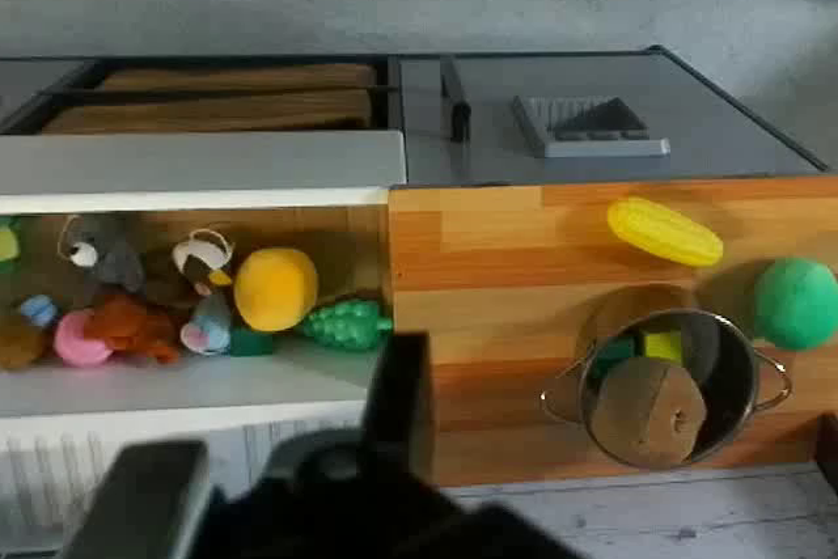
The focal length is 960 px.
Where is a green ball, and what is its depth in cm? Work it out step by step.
Location: (798, 291)
Edges: (800, 258), (800, 350)
Size in pixels = 350 − 258 = 92 px
Actual size ≈ 6.6 cm
Depth = focal length × actual size ÷ size in pixels = 960 × 6.6 ÷ 92 = 68.9 cm
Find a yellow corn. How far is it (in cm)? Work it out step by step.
Location: (646, 221)
Edges: (609, 209), (720, 256)
Size in pixels = √((720 − 609)² + (256 − 209)²) = 121 px
Actual size ≈ 8.4 cm
Depth = focal length × actual size ÷ size in pixels = 960 × 8.4 ÷ 121 = 66.6 cm
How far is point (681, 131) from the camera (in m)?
0.835
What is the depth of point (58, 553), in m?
0.702
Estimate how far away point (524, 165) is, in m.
0.723
